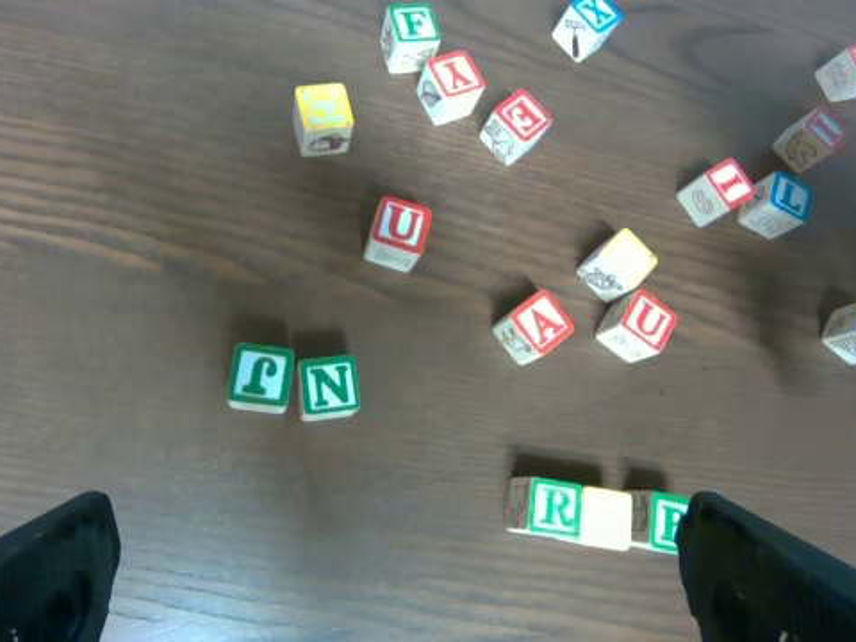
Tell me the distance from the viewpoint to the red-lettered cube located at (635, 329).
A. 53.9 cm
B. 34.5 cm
B
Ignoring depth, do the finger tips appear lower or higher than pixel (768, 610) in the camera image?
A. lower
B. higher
B
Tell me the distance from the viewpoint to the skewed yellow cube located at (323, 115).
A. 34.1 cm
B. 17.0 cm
A
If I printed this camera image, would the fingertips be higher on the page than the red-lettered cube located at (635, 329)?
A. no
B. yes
A
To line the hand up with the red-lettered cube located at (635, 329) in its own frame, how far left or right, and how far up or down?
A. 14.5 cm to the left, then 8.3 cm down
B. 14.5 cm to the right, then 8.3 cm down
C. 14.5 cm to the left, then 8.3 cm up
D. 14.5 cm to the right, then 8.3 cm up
B
